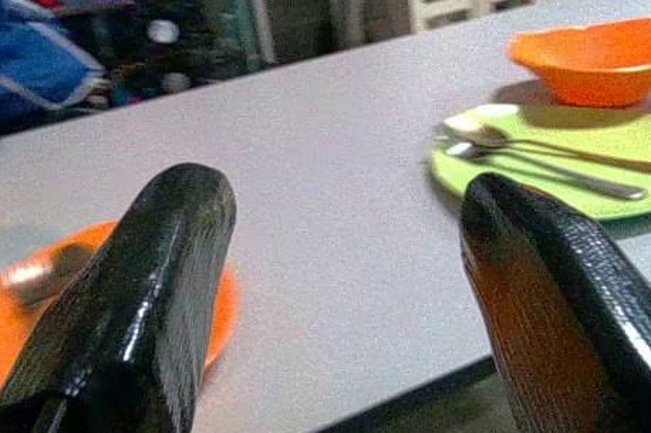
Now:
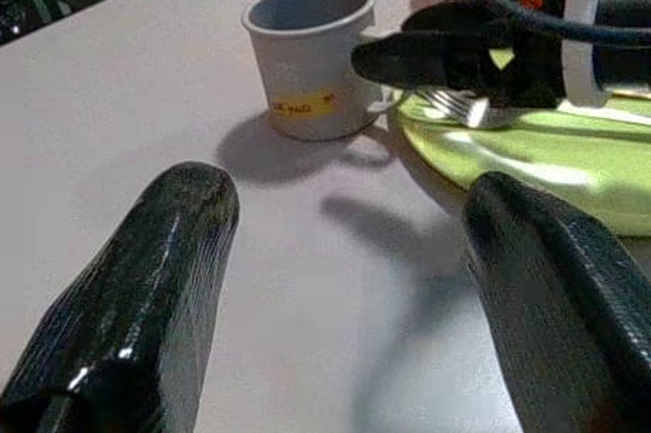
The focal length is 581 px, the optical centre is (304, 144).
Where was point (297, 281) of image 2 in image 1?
[328, 222]
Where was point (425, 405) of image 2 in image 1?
[362, 279]
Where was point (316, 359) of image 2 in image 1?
[318, 254]
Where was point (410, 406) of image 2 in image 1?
[354, 279]
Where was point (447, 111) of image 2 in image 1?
[466, 153]
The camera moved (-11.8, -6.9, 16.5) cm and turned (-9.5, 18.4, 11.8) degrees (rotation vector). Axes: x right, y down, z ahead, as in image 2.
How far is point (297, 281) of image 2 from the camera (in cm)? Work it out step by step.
Same point in image 1: (328, 222)
Lens distortion: small
Corrected for the turn = (328, 222) rotated by (9.5, -18.4, -11.8) degrees = (145, 139)
Disparity in x = 145 − 297 = -152 px
Pixels from centre = 145 − 304 = -159 px
Depth = (focal length × move right − pixels from centre × move ahead) ÷ disparity = (581 × (-11.8) − (-159) × 16.5) ÷ (-152) = (-6855.8 − (-2623.5)) ÷ (-152) = -4232.3 ÷ (-152) = 27.8 cm
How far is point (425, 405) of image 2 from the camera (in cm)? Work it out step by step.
Same point in image 1: (362, 279)
Lens distortion: small
Corrected for the turn = (362, 279) rotated by (9.5, -18.4, -11.8) degrees = (191, 186)
Disparity in x = 191 − 425 = -234 px
Pixels from centre = 191 − 304 = -113 px
Depth = (focal length × move right − pixels from centre × move ahead) ÷ disparity = (581 × (-11.8) − (-113) × 16.5) ÷ (-234) = (-6855.8 − (-1864.5)) ÷ (-234) = -4991.3 ÷ (-234) = 21.3 cm
